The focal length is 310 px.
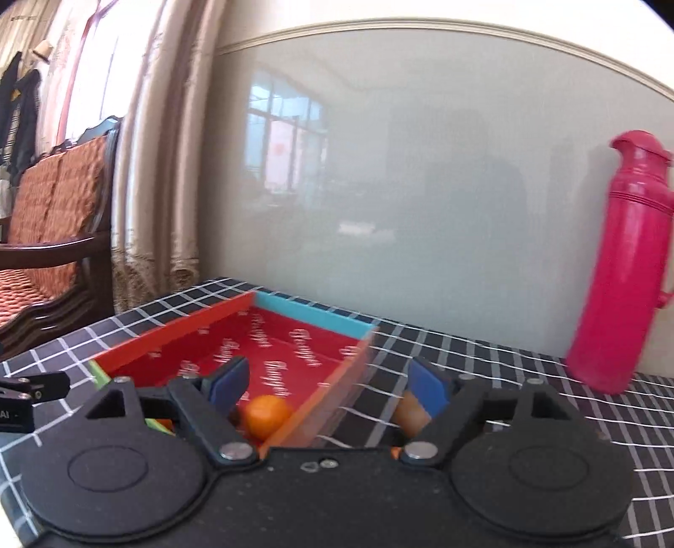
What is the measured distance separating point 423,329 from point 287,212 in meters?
0.33

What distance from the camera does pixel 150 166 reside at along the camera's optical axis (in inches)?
21.15

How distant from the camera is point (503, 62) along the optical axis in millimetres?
364

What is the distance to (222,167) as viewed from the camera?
0.63 metres

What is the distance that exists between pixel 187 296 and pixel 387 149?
1.376ft

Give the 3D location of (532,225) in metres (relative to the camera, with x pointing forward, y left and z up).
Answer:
(0.417, -0.320, 0.096)

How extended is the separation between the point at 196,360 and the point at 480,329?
435mm

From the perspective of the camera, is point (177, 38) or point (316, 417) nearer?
point (316, 417)

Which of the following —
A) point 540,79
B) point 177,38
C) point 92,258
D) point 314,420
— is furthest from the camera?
point 92,258

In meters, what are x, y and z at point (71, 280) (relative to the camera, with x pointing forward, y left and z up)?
(0.617, 0.682, 0.014)

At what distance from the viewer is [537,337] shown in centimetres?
44.3

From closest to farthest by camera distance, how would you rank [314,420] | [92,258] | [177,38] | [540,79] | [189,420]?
[189,420], [314,420], [540,79], [177,38], [92,258]

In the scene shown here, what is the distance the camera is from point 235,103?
0.59 meters

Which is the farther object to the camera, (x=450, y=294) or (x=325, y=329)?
(x=450, y=294)

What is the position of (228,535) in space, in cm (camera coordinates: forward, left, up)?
(3.4, 1.6, -3.8)

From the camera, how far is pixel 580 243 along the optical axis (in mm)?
384

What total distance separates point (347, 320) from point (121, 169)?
581 millimetres

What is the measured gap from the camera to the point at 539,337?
441 millimetres

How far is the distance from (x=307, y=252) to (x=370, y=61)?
386 mm

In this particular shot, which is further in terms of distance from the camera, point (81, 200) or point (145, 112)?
point (81, 200)

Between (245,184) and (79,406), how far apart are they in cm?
52.6

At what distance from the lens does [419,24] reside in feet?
1.31

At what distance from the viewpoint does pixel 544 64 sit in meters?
0.33
